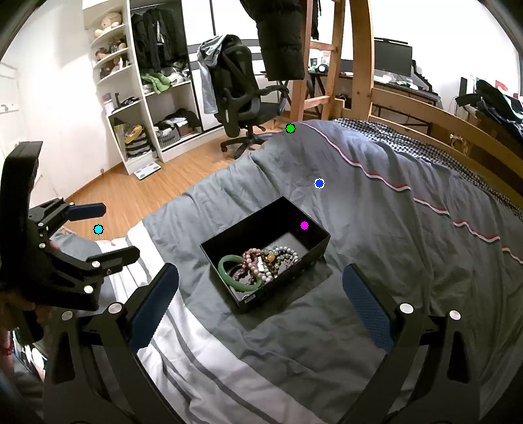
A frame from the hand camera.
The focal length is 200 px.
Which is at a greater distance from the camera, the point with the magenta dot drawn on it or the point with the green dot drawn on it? The point with the green dot drawn on it sits farther back.
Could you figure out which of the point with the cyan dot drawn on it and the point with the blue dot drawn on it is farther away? The point with the cyan dot drawn on it is more distant.
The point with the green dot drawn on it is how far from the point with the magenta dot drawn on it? 260 millimetres or so.
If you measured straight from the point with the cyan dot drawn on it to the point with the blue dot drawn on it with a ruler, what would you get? Straight line: 1688 millimetres.
